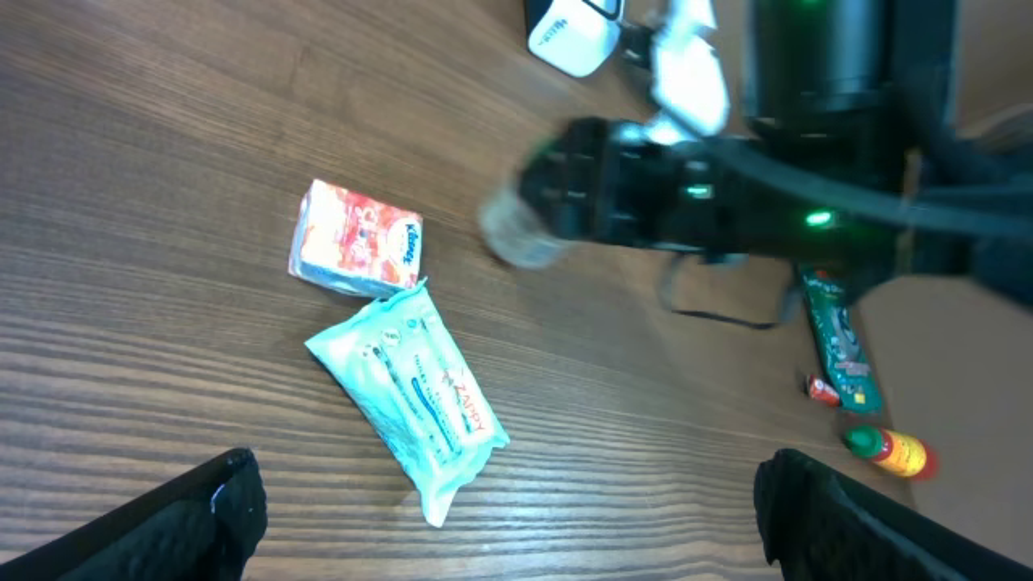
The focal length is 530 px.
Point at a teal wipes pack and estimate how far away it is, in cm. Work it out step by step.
Location: (389, 354)
Opposite edges: (362, 308), (463, 483)
Size in pixels = √((463 − 362)² + (483 − 308)²) = 202 px
Real size ≈ 11.5 cm
Distance from the camera = focal length × real size ÷ size in pixels = 530 × 11.5 ÷ 202 = 30.2 cm
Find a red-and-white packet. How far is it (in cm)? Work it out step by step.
Location: (357, 244)
Opposite edges: (297, 225), (418, 265)
Size in pixels = √((418 − 297)² + (265 − 225)²) = 127 px
Real size ≈ 7.2 cm
Distance from the camera = focal length × real size ÷ size in pixels = 530 × 7.2 ÷ 127 = 30.0 cm
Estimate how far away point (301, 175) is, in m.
0.33
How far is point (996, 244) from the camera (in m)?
0.17
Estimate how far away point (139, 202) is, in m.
0.27
